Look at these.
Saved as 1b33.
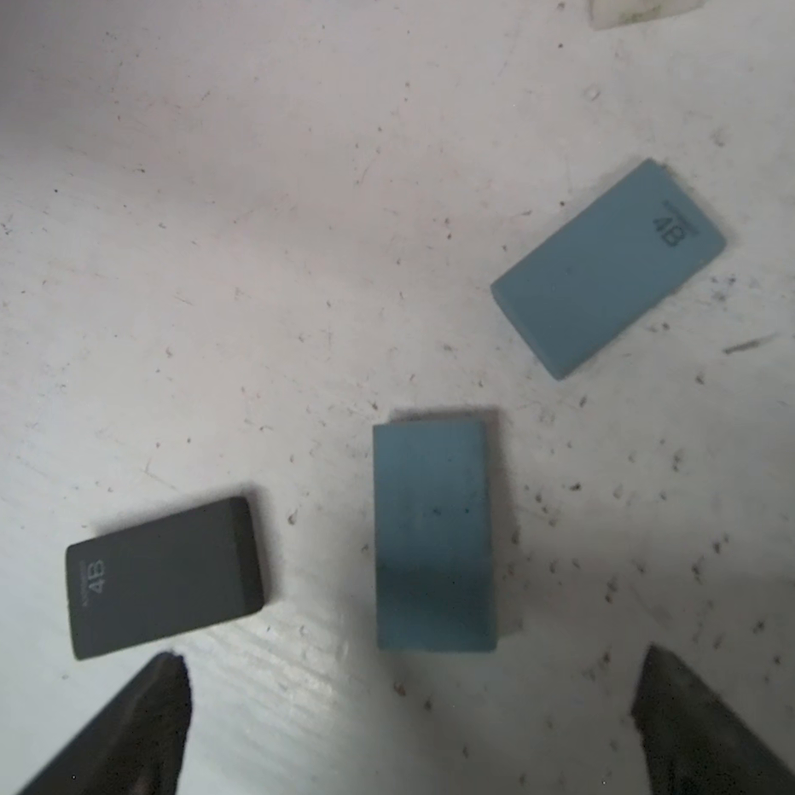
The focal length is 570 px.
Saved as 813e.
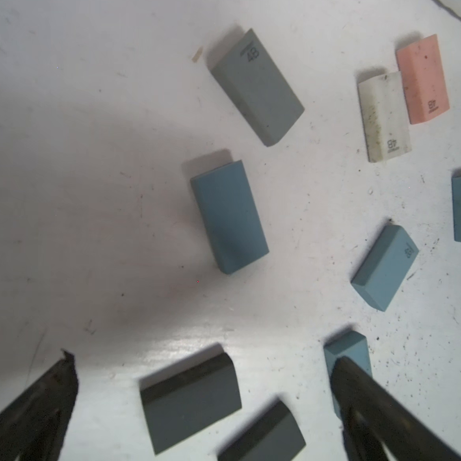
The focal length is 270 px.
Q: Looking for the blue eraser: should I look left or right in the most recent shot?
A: right
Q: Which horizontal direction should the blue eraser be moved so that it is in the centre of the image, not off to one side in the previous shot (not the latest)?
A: left
